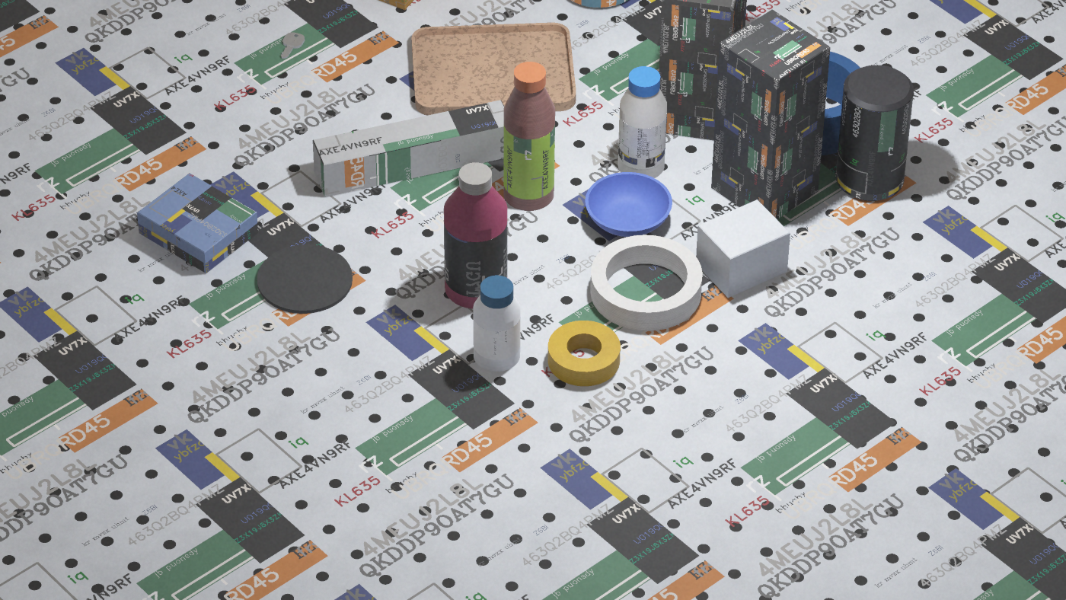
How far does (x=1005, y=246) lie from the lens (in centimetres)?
340.5

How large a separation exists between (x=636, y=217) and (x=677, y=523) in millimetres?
389

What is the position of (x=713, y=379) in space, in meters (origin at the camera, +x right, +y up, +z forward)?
(0.165, -0.072, 3.276)

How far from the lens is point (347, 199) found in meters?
3.445

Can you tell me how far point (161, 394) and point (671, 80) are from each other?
59.4cm

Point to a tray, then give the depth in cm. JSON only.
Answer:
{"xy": [488, 64], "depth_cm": 358.3}

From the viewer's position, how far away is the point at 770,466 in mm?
3199

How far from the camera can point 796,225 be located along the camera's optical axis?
342.3cm

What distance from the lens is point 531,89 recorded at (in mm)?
3340

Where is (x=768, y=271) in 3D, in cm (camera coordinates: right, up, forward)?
(22.0, 2.7, 336.0)

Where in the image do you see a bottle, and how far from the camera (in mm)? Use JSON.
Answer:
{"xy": [529, 140], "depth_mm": 3372}

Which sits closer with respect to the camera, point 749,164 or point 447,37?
point 749,164

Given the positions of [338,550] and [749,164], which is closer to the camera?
[338,550]

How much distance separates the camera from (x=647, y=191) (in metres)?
3.437

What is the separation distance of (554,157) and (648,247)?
13.1 centimetres

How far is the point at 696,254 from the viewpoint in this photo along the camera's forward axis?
3375 mm

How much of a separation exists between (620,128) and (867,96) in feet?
0.794

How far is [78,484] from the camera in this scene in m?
3.177

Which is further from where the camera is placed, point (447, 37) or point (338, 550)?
point (447, 37)
